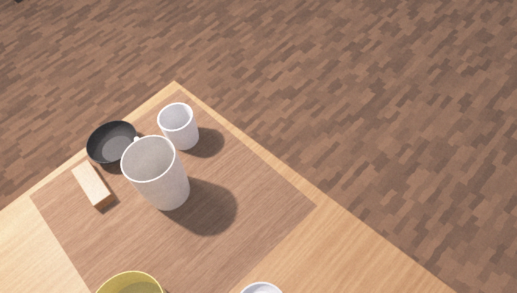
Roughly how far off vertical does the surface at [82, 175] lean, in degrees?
90°.
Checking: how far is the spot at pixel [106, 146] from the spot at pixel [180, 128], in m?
0.192 metres.
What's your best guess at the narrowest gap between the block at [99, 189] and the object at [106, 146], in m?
0.007 metres.
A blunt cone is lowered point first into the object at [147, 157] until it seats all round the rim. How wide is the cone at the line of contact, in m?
0.087 metres.
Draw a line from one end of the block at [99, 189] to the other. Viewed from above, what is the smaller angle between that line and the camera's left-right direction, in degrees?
50°.
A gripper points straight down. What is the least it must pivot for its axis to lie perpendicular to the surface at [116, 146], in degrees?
0°.
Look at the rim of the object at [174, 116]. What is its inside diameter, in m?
0.063 metres.
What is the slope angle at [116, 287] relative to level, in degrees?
84°.
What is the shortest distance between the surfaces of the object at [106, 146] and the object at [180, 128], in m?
0.056 metres.
